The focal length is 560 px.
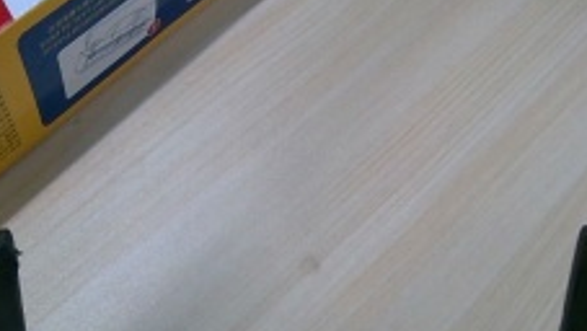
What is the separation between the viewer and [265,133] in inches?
7.19

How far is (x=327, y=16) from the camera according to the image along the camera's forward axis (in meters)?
0.210

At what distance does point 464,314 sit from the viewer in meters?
0.172

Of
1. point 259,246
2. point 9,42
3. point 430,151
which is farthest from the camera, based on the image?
point 430,151

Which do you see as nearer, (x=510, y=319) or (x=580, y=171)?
(x=510, y=319)

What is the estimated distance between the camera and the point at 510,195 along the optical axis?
19.4 cm

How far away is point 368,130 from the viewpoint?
19.2 centimetres

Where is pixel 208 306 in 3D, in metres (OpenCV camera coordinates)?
(-0.024, 0.040, 0.154)

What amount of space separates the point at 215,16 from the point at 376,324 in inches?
4.56

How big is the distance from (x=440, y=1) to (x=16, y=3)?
0.156 metres

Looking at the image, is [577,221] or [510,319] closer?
[510,319]

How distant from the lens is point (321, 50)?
20.2 centimetres

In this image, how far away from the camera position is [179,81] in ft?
0.603

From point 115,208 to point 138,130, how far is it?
2.7cm

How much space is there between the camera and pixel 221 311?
0.154m

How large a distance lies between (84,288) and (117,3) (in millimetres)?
79

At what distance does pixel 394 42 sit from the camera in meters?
0.211

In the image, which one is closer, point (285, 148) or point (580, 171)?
point (285, 148)

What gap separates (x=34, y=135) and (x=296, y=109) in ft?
0.271

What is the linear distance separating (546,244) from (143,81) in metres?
0.141

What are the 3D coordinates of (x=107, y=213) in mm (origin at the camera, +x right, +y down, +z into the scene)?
(-54, 14, 159)

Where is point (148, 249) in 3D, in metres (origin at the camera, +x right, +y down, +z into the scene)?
(-0.042, 0.024, 0.157)

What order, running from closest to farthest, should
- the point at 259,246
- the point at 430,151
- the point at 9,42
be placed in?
the point at 9,42
the point at 259,246
the point at 430,151
